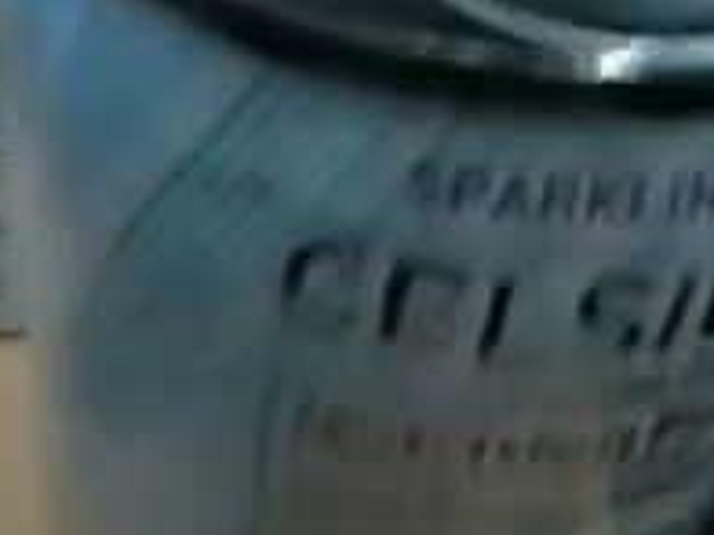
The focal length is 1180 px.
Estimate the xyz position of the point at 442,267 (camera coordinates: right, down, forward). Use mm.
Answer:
(4, 0, 56)

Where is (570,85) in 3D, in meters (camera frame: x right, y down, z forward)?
(0.009, -0.008, 0.051)

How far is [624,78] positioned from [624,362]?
0.016 m

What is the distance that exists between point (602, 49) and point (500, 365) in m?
0.016

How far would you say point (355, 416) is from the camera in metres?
0.064

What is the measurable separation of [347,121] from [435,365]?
0.015 m

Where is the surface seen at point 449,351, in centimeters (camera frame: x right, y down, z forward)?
(0.4, 0.4, 6.0)

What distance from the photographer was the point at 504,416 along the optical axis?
6.3 centimetres

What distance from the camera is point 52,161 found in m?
0.065

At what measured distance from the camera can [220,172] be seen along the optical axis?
0.185 ft

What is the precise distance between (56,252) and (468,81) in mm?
31

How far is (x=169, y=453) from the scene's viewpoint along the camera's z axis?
0.073m

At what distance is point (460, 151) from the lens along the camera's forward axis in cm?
5.2

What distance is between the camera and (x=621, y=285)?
0.188ft

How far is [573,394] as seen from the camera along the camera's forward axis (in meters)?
0.063

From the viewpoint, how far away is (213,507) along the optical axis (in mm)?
75

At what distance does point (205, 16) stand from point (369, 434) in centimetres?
2.5
